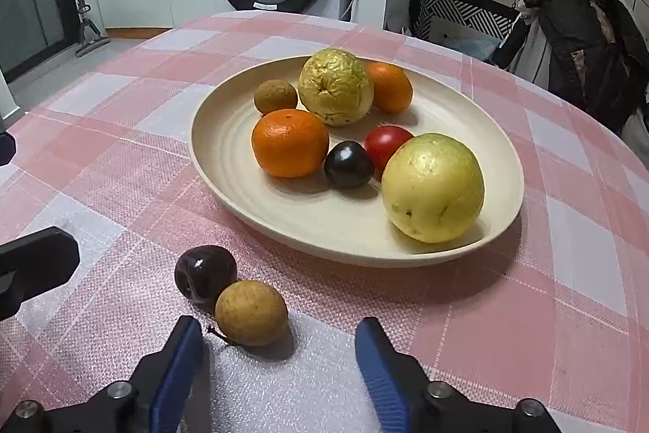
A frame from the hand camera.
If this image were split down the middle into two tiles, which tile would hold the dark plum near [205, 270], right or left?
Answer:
Left.
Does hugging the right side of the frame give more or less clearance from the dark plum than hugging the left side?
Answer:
More.
